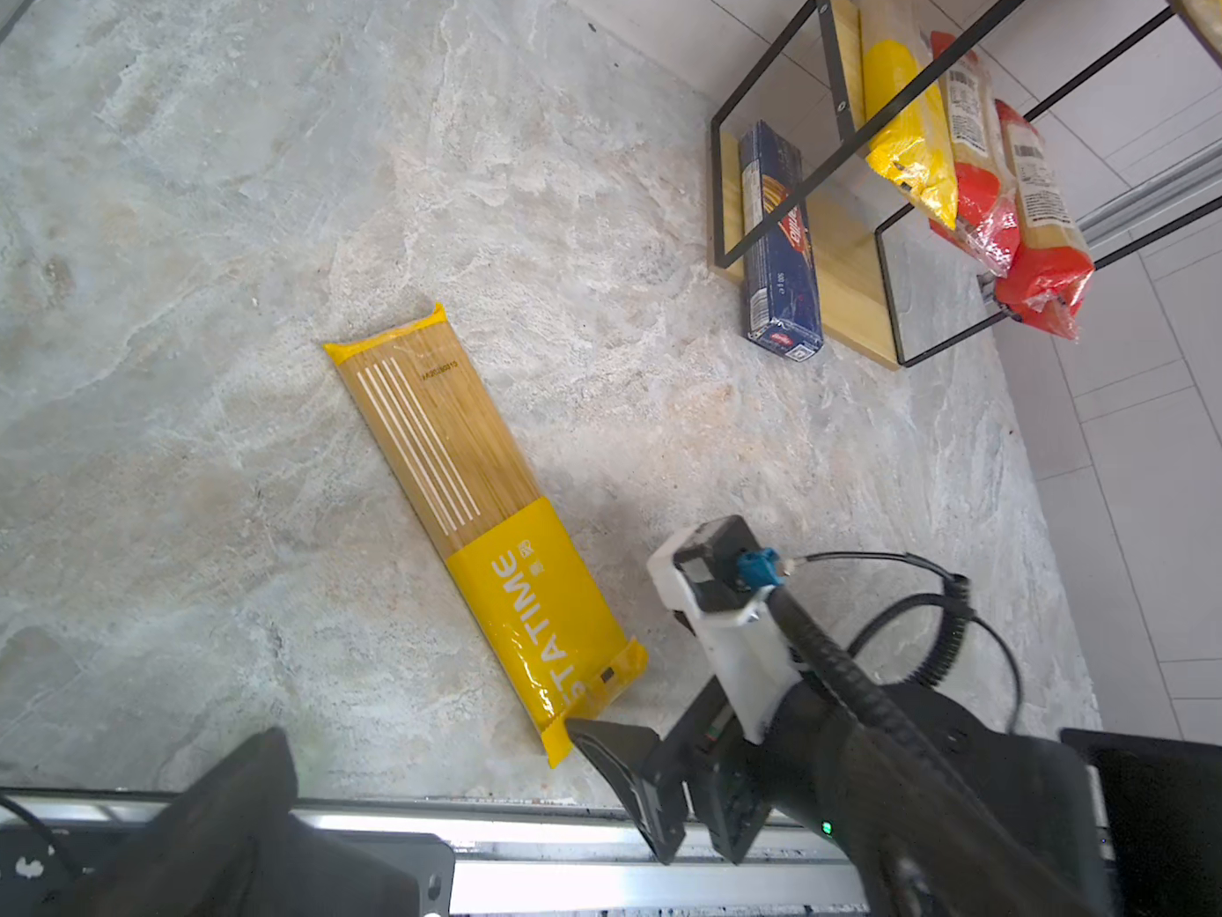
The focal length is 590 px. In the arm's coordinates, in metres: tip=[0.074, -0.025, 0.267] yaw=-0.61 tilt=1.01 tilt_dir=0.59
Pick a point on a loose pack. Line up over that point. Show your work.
Loose pack: pixel (473, 491)
Going straight down, the gripper lands at: (318, 722)
Gap right in the image ≈ 0.066 m
Gap up in the image ≈ 0.119 m
Image right, in the arm's axes = (cos(yaw), sin(yaw)) = (cos(-0.61), sin(-0.61)) = (0.820, -0.573)
Image up, in the arm's axes = (-sin(yaw), cos(yaw)) = (0.573, 0.820)
Move = gap right * image right + gap up * image up = 0.066 * (0.820, -0.573) + 0.119 * (0.573, 0.820) = (0.122, 0.060) m
Goal = tip + move = (0.074, -0.025) + (0.122, 0.060) = (0.196, 0.035) m
Length of the move = sqrt(0.122^2 + 0.060^2) = 0.136 m
Already lined up (within 0.02 m)? 0.136 >= 0.02, so no
